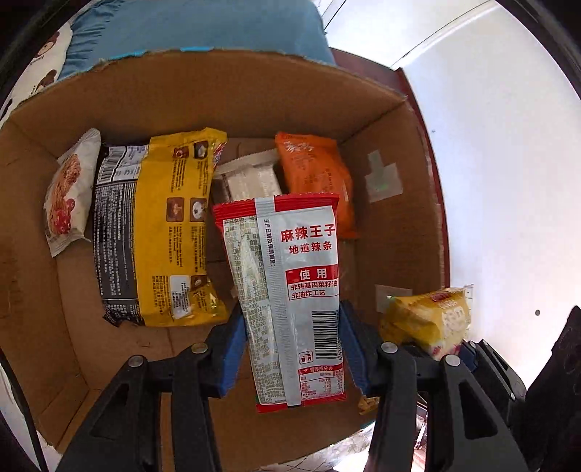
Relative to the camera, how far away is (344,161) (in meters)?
0.23

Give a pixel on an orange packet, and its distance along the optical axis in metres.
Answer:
(316, 182), 0.175 metres

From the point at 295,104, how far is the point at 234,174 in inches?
2.80

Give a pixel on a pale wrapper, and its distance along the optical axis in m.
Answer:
(250, 178), 0.162 m

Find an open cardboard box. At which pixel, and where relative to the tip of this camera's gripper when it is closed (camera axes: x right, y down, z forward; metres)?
[217, 94], offset (-0.050, -0.135, -0.014)

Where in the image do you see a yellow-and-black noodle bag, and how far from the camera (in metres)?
(159,225), 0.127 metres

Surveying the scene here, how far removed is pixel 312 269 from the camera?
92 mm

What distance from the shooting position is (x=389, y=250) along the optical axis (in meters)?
0.20

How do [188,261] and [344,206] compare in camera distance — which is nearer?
[188,261]

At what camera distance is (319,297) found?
0.309ft

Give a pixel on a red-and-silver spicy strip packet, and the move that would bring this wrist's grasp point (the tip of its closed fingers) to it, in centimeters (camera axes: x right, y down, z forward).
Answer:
[291, 261], offset (-0.1, -2.8, -4.0)

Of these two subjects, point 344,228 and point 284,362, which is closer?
point 284,362

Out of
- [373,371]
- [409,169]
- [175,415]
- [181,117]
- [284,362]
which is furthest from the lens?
[409,169]

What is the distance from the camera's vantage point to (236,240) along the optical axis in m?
0.09

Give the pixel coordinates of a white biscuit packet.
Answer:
(68, 196)

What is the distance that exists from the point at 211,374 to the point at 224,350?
0.039 ft

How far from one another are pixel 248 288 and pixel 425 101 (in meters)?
2.08

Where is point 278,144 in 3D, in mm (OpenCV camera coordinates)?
(-12, -81, 166)

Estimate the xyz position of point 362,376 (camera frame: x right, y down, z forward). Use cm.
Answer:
(2.3, 4.4, 6.3)

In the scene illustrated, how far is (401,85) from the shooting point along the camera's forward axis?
4.524 feet

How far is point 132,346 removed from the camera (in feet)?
0.47

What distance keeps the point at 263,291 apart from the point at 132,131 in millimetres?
159

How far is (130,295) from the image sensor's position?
12.0 cm
